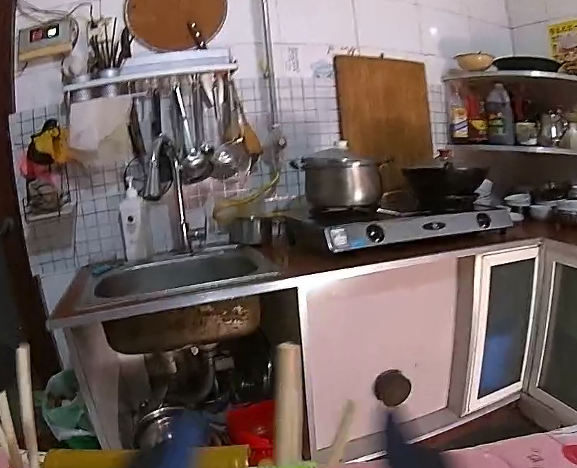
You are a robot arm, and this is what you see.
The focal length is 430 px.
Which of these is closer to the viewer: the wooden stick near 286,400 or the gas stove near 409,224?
The wooden stick.
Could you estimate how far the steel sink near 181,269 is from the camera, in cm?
121.7 centimetres.
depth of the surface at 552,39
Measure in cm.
163.5 centimetres.
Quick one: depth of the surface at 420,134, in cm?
173.2 centimetres.
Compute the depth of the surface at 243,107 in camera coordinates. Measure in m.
1.492 metres.
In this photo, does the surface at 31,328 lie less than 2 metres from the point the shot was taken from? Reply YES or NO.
YES.
